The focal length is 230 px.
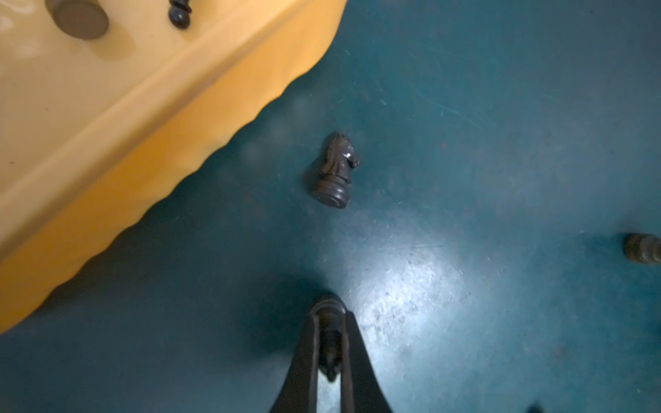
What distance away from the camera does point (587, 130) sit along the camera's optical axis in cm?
12.5

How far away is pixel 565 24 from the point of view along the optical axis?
0.125 meters

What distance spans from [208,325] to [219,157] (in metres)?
0.070

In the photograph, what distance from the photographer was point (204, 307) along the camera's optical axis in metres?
0.102

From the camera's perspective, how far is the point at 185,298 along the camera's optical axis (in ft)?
0.334

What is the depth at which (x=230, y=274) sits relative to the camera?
0.104 meters

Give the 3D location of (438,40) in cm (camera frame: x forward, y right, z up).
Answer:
(11.7, 5.6, 7.6)

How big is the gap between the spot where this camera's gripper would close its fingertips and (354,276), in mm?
26

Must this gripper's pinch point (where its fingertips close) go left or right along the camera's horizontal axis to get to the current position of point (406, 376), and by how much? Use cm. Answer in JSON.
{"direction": "right", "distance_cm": 3.7}

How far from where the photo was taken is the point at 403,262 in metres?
0.112

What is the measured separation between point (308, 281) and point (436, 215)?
6.9cm

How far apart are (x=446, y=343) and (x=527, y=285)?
52mm

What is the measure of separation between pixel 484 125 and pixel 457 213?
0.045m

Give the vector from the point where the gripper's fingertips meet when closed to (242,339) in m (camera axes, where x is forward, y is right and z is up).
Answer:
(0.008, -0.038, -0.008)

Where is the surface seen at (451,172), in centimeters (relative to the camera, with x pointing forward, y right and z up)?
(11.6, 6.2, 1.3)

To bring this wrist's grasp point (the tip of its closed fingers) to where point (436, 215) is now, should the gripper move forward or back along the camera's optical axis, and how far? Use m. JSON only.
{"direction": "forward", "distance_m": 0.019}

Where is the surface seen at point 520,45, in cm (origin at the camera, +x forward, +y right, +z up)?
(12.2, 10.2, 7.7)

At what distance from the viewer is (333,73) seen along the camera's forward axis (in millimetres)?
111

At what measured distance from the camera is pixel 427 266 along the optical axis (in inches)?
4.47

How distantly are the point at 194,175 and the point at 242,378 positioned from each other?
88mm

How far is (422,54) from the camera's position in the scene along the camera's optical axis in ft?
0.382

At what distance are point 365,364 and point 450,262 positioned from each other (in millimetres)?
70
